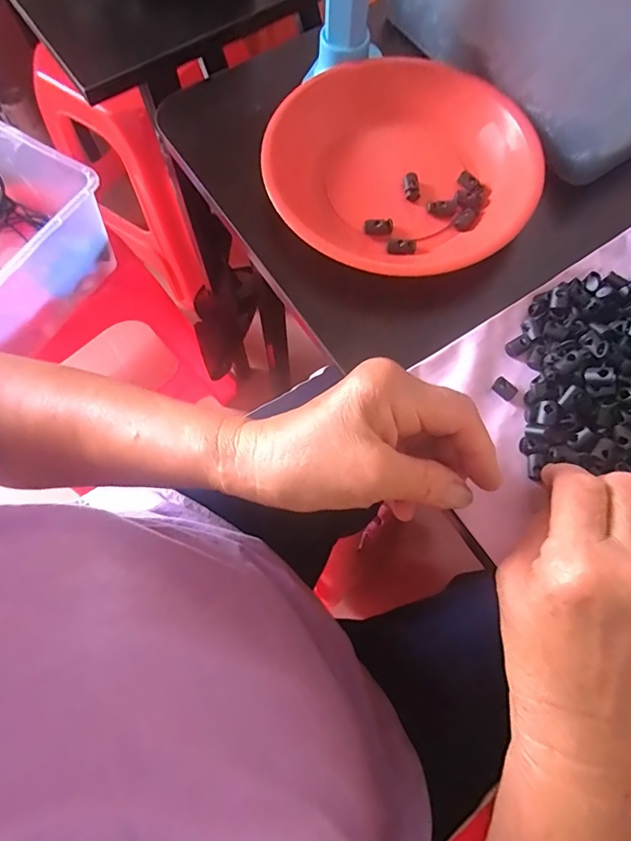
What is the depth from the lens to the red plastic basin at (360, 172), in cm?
35.2
